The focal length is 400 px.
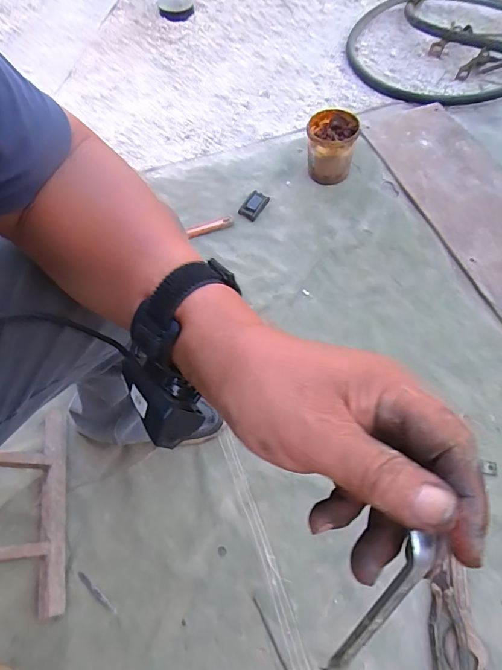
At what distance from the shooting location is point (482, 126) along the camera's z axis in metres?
1.049

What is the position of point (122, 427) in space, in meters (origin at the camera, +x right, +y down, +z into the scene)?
(-0.199, 0.143, 0.620)

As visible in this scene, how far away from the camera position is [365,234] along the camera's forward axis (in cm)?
93.6

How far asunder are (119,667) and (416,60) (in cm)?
162.3

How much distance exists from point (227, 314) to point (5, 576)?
0.676 metres

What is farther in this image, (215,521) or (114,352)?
(215,521)

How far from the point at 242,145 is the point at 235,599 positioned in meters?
1.116

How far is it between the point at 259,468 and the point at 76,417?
0.320m

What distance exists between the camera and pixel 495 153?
978mm

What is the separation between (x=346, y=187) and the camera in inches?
39.50

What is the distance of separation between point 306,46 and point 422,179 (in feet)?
2.502

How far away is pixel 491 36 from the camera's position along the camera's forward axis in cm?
118.1

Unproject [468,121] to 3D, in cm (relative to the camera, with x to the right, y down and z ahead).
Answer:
(57.4, -56.2, 105.6)

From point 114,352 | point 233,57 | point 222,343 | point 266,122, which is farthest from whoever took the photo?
point 233,57

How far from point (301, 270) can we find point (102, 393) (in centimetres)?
52.9

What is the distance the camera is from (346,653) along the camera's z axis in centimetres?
20.2

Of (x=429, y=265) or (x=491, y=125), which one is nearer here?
(x=429, y=265)

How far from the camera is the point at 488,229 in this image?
0.886 metres

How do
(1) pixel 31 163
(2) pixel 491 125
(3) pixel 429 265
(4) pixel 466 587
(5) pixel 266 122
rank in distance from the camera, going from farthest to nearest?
1. (5) pixel 266 122
2. (2) pixel 491 125
3. (3) pixel 429 265
4. (4) pixel 466 587
5. (1) pixel 31 163

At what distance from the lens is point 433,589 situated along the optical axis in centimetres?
59.1

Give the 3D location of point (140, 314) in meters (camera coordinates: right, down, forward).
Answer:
(-0.066, -0.012, 0.239)

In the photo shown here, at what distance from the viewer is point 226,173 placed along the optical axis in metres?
1.097

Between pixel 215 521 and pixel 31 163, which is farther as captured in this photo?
pixel 215 521
